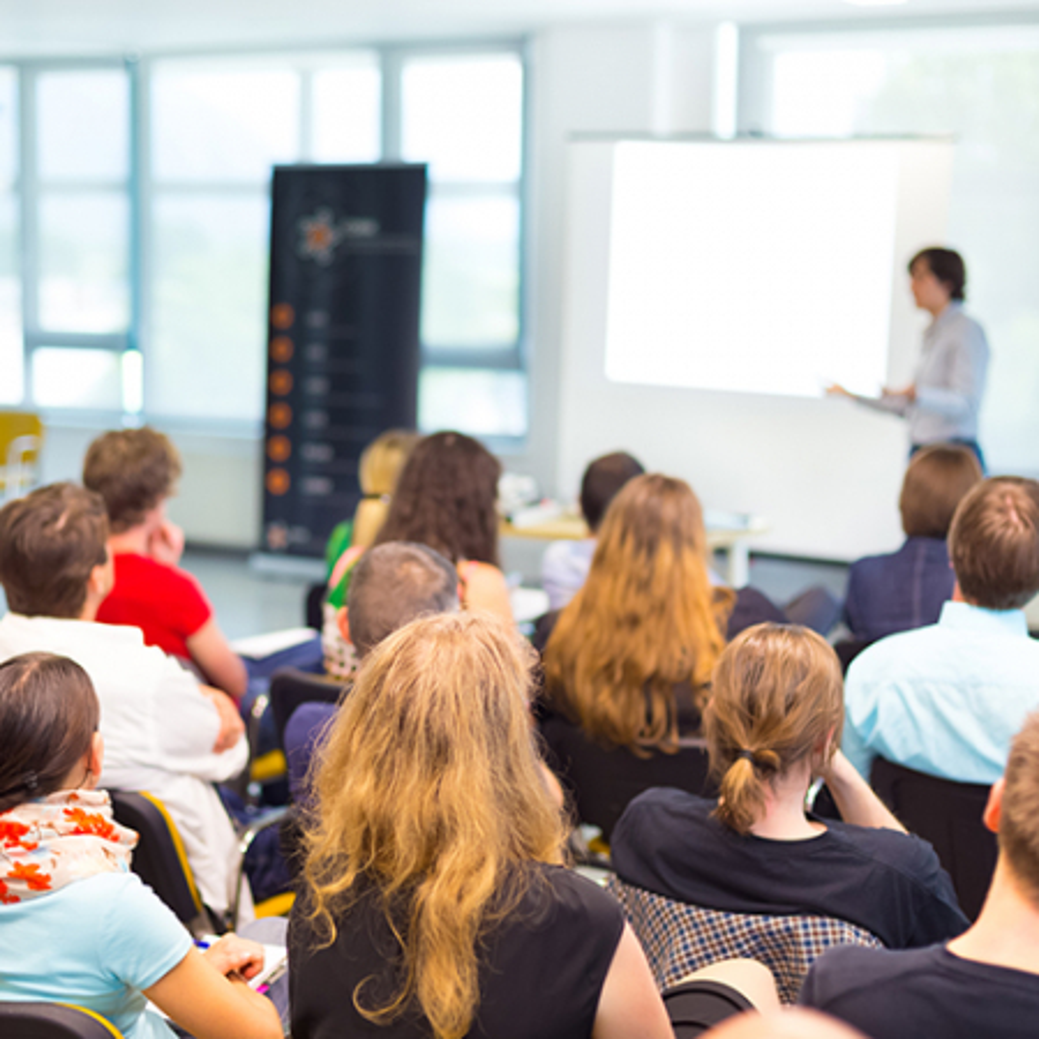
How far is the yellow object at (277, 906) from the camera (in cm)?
224.2
